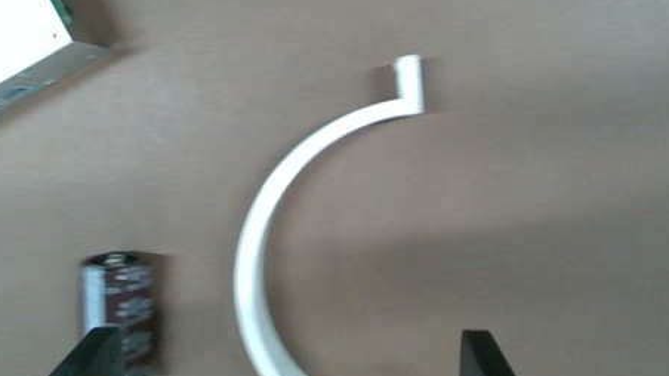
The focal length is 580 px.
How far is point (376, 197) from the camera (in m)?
0.27
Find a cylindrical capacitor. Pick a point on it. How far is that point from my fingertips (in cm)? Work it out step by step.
Where the fingertips would meet: at (291, 361), depth: about 16.4 cm
Cylindrical capacitor: at (117, 279), depth: about 25.1 cm
Forward = object depth - fingertip depth = 25.1 - 16.4 = 8.7 cm
Right of the fingertips: about -8.2 cm
Down from the fingertips: about -0.3 cm
Straight-line distance = sqrt(forward^2 + right^2 + down^2) = sqrt(8.7^2 + (-8.2)^2 + (-0.3)^2) = 12.0 cm
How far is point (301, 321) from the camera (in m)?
0.28
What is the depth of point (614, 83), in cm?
26.1
